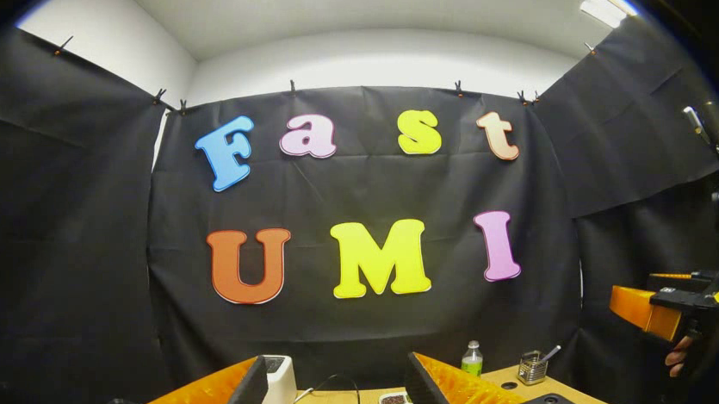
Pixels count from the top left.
Question: Which one is closer up, the spot at pixel (182, 179) or the spot at pixel (366, 106)?
Answer: The spot at pixel (182, 179) is closer.

Question: Which one is closer up, the spot at pixel (446, 241) or the spot at pixel (221, 64)?
Answer: The spot at pixel (446, 241) is closer.

Question: I need to know: is the spot at pixel (316, 146) over 2000 mm from the camera?
Answer: No.

Question: Where along the depth axis is the spot at pixel (326, 122), counting from the camera (mm)?
Answer: The spot at pixel (326, 122) sits about 1149 mm away.

